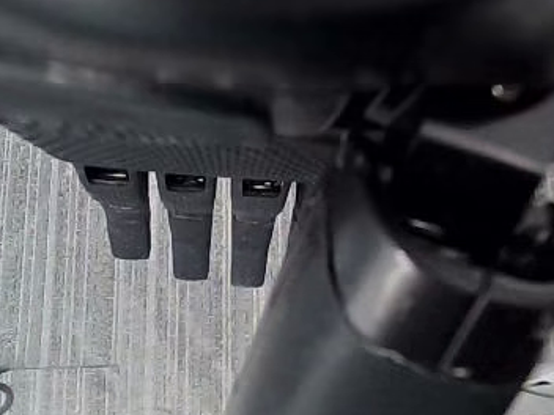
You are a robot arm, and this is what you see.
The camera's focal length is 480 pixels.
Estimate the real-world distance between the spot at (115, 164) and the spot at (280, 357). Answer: 2.1 inches
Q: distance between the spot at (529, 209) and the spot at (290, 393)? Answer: Around 1.5 inches, point to point.
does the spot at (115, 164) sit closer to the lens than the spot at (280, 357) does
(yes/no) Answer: no
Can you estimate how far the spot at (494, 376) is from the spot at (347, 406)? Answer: 0.7 inches
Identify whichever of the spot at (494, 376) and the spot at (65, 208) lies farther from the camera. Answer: Farther: the spot at (65, 208)
